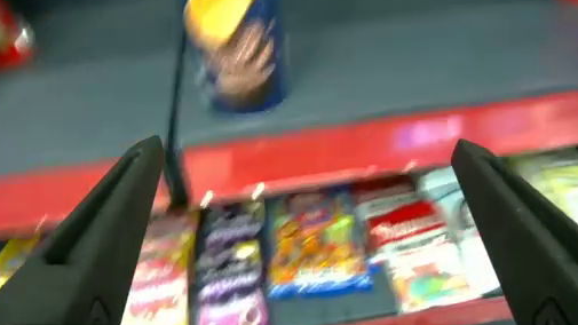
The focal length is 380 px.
Operator: distance the blue can @ (238, 34) and the spot at pixel (89, 112)
Use cm.
Robot: 15.7 cm
Operator: The spot at pixel (323, 101) is how far from the camera? Use cm.
Robot: 28.7 cm
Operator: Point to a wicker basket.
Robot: I don't see any wicker basket in this image.
